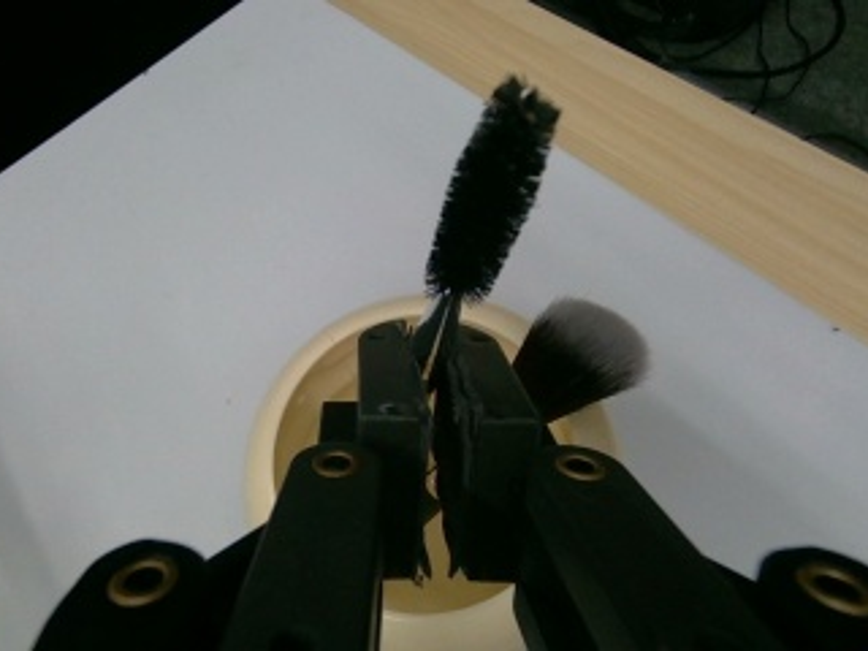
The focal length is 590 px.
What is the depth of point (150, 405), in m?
0.29
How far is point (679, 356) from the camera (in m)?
0.25
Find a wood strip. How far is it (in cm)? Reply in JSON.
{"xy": [831, 234], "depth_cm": 28.2}
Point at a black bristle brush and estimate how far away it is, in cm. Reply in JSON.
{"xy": [581, 359], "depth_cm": 12.9}
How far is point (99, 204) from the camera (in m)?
0.36
